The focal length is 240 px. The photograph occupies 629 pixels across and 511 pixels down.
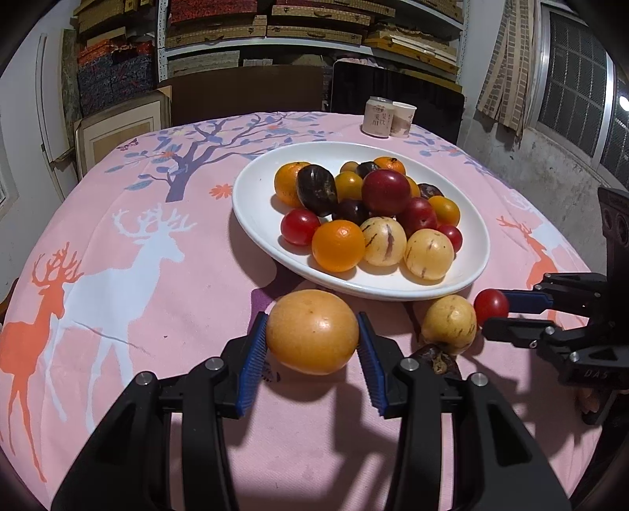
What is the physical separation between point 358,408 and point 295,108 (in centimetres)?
138.1

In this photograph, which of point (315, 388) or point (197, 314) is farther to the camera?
point (197, 314)

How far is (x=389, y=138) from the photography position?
491mm

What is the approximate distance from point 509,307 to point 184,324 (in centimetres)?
23.9

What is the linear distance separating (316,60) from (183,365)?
1.525 m

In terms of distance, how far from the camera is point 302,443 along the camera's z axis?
10.1cm

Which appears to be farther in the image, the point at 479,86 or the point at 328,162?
the point at 479,86

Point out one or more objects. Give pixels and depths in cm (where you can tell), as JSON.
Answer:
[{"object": "tomato", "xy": [490, 306], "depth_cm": 12.9}, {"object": "white plate", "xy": [256, 212]}, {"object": "paper cup", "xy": [403, 119], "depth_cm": 46.8}, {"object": "can", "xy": [378, 117], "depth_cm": 44.7}, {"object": "yellow-orange round fruit", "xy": [313, 331], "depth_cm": 9.8}, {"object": "pink deer-print cloth", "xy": [130, 275], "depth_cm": 16.1}]

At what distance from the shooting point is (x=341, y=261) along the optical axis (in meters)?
0.160

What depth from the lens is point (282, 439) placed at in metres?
0.102

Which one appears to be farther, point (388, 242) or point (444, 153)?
point (444, 153)

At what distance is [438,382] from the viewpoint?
0.214 feet

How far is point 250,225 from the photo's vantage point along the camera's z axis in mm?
166

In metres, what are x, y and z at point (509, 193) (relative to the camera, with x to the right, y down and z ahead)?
(0.409, -0.136, 0.360)

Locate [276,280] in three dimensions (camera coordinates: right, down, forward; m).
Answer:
(-0.025, 0.016, 0.178)

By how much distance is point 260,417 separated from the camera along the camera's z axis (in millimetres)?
110

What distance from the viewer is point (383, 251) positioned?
0.168m

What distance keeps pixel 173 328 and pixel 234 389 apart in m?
0.098
